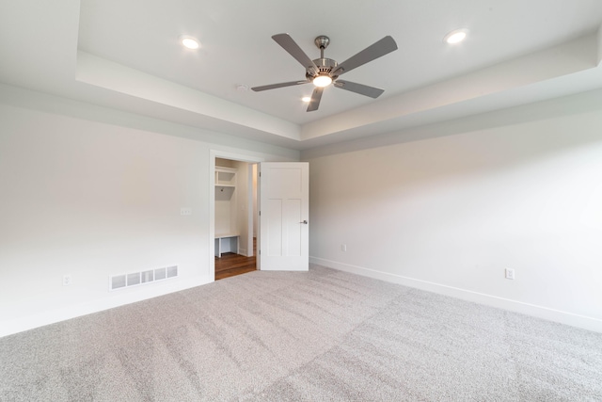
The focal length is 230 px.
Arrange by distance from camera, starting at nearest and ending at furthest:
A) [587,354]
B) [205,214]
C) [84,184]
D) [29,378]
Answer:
1. [29,378]
2. [587,354]
3. [84,184]
4. [205,214]

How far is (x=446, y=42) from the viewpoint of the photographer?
213 cm

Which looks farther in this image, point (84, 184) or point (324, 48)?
point (84, 184)

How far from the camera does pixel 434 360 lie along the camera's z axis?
1978mm

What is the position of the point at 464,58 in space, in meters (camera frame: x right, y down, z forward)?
(1.68, -1.46, 2.37)

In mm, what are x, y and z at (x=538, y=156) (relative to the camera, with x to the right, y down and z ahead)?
(2826, -526, 2734)

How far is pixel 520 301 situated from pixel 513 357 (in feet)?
3.88

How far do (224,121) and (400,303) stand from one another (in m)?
3.57

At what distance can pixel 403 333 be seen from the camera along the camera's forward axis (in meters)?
2.37

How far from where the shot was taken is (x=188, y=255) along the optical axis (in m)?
3.64

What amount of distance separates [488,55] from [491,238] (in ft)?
7.19

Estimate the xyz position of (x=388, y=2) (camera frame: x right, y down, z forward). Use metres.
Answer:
(0.64, -1.47, 1.70)

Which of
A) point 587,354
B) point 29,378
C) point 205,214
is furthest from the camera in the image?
point 205,214

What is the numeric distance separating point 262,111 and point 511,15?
119 inches

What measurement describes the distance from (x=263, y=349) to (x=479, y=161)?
11.5 feet

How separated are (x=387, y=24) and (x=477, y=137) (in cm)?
218

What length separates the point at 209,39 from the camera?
82.3 inches

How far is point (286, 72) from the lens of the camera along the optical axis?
259 cm

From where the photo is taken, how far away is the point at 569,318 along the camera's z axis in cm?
256

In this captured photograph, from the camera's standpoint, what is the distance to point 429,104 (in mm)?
2939

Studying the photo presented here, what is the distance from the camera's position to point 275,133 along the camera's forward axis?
4.05 meters

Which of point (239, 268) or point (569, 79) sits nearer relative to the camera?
point (569, 79)

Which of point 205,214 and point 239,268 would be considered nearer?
point 205,214
